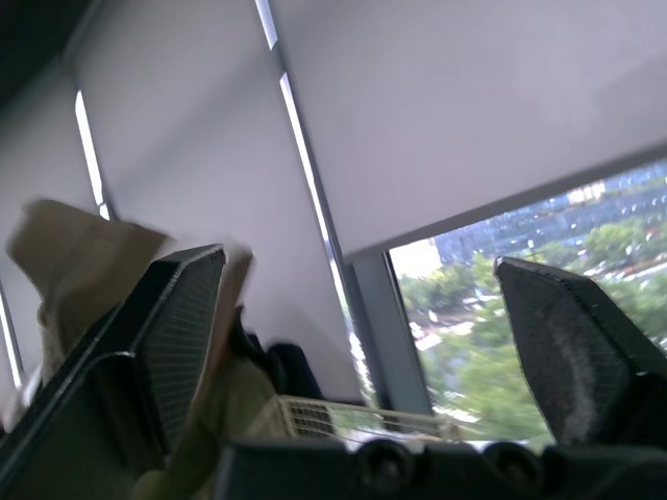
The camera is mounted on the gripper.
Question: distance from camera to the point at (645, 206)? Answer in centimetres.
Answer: The estimated depth of the point at (645, 206) from the camera is 73.0 centimetres.

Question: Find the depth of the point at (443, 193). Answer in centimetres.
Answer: In camera coordinates, the point at (443, 193) has a depth of 91.0 centimetres.

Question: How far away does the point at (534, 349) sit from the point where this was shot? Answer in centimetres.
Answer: The camera is separated from the point at (534, 349) by 8.7 centimetres.

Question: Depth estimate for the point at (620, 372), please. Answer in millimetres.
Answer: In this image, the depth of the point at (620, 372) is roughly 63 millimetres.

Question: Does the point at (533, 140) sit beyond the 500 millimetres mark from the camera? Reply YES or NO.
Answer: YES

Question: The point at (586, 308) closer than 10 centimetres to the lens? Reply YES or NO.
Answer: YES

